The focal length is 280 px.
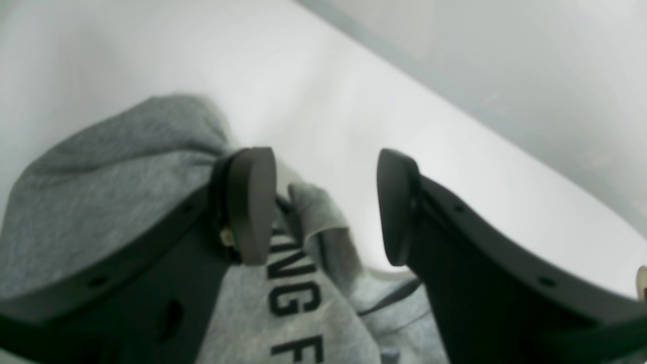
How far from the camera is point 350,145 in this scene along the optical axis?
328 mm

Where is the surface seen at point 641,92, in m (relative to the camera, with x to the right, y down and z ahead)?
(0.418, -0.118, 0.356)

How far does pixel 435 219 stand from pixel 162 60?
13.43 inches

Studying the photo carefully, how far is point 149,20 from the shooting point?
316mm

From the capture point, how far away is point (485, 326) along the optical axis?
6.1 centimetres

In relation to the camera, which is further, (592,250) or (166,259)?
(592,250)

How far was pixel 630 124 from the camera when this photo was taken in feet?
1.271

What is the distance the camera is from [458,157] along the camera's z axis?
364 mm

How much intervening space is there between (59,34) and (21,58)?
0.140 ft

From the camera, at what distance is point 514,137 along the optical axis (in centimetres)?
47.0

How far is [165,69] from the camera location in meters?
0.301

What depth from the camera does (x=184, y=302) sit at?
2.81 inches

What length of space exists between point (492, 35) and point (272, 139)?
34.1cm

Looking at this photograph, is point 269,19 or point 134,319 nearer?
point 134,319

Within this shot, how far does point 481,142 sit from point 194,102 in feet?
1.194

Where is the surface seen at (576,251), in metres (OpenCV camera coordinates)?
(0.328, 0.090, 0.355)

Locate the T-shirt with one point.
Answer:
(117, 172)

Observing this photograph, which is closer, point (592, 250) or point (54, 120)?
point (54, 120)
